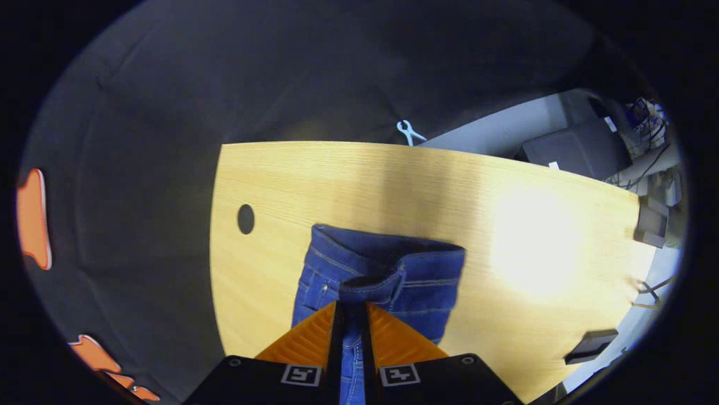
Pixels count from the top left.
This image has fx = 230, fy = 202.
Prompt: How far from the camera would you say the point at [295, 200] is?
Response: 12.4 inches

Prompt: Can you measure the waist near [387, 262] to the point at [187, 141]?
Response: 18.1 inches

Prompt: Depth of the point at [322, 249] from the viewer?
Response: 11.0 inches

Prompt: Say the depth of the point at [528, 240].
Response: 6.9 inches

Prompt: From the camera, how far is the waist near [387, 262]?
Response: 9.4 inches

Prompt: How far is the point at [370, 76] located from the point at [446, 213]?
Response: 20.2 inches

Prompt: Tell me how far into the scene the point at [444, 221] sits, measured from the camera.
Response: 8.6 inches

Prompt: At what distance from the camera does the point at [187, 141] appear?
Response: 13.9 inches

